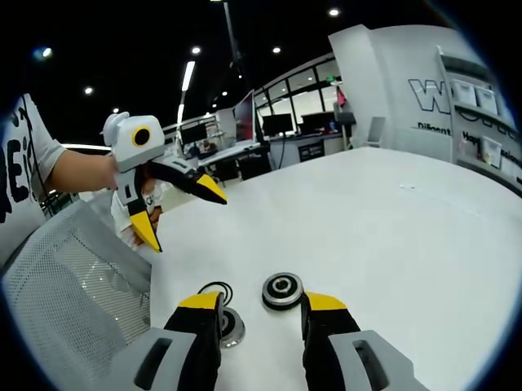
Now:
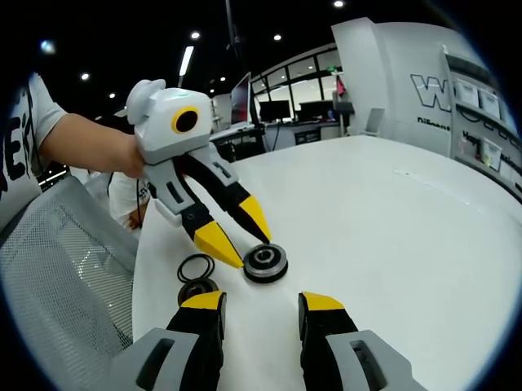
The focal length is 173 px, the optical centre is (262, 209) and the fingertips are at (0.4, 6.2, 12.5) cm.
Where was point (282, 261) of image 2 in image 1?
[299, 289]
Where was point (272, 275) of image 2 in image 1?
[289, 303]
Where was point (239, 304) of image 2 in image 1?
[258, 329]
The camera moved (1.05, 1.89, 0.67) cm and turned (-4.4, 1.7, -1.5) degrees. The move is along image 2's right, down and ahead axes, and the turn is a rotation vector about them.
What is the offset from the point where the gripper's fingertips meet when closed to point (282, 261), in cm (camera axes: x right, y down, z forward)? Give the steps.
Same point in image 1: (299, 289)
Lens distortion: too large to triangulate
Depth by eye ≈ 15.4 cm
Right of the camera ≈ 1.9 cm
Down from the camera ≈ 4.8 cm
Offset = (right, down, depth) − fingertips = (1.9, 4.8, 15.4) − (0.4, 6.2, 12.5) = (1.5, -1.4, 2.9) cm
Would closing now pinch that exact spot? no
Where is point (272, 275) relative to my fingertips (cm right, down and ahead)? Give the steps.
Same point in image 1: (289, 303)
Lens distortion: too large to triangulate
Depth by eye ≈ 14.6 cm
Right of the camera ≈ 0.9 cm
Down from the camera ≈ 5.9 cm
Offset = (right, down, depth) − fingertips = (0.9, 5.9, 14.6) − (0.4, 6.2, 12.5) = (0.5, -0.3, 2.1) cm
Would closing now pinch that exact spot? no
